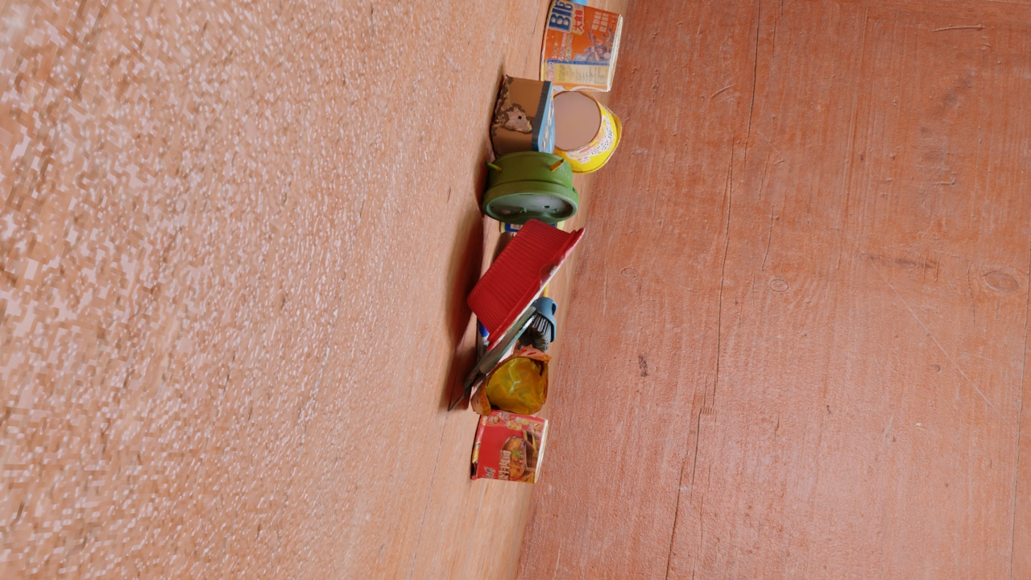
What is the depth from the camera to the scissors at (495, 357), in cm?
96.0
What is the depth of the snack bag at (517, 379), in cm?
98.8
